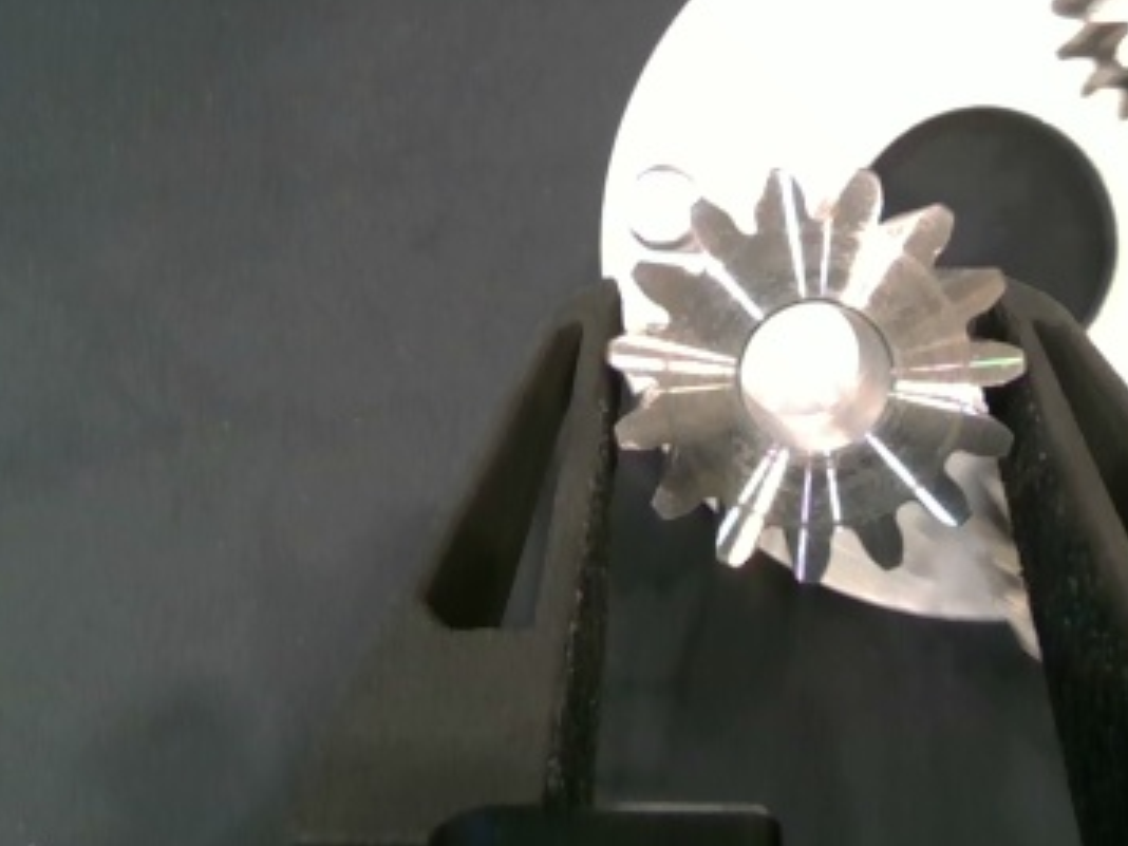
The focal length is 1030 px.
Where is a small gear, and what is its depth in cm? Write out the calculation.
Pixel: (809, 372)
Edges: (776, 528), (866, 171)
Apparent size = √((866 - 776)² + (528 - 171)²) = 368 px
Real size ≈ 3.7 cm
Depth = focal length · real size / apparent size = 1030 · 3.7 / 368 = 10.4 cm
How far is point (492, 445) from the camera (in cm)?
9.3
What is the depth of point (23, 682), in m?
0.230
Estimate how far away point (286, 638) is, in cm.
22.1
